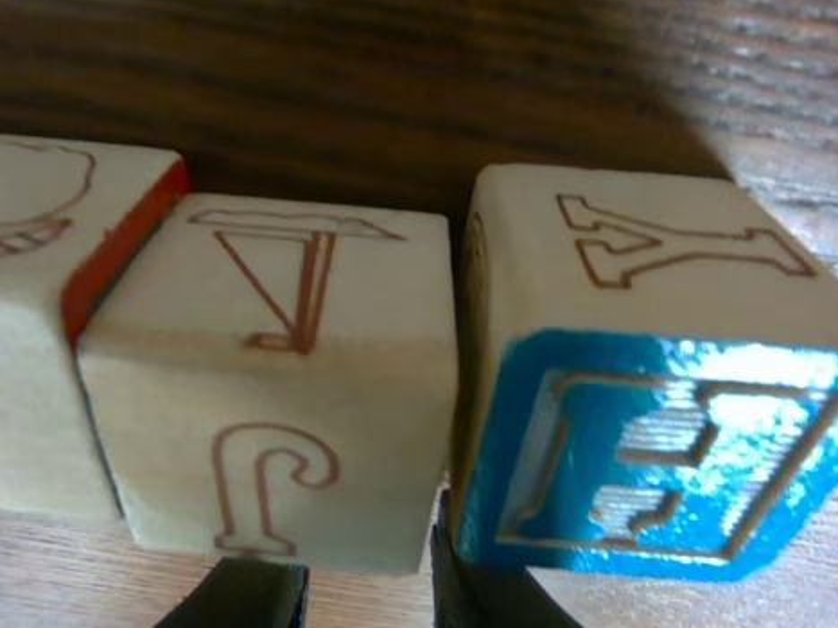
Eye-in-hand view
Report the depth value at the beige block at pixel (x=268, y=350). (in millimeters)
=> ~45 mm
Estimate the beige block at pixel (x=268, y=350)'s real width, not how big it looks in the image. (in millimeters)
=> ~29 mm
